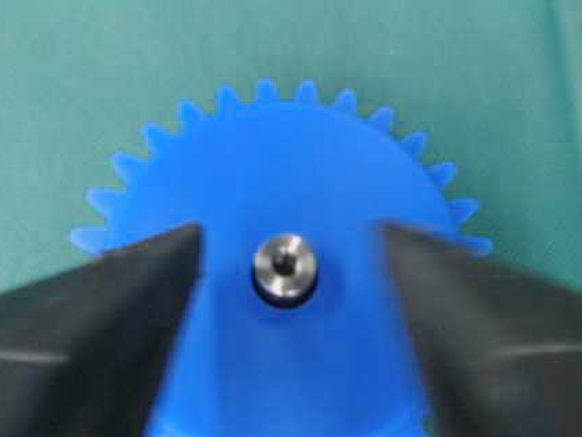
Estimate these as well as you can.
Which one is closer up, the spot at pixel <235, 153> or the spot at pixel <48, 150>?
The spot at pixel <235, 153>.
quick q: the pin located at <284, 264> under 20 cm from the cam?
Yes.
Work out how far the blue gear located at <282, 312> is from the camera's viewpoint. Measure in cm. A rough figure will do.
17 cm.
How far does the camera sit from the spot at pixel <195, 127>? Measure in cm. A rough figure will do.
18 cm.
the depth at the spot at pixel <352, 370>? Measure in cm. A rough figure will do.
17 cm.
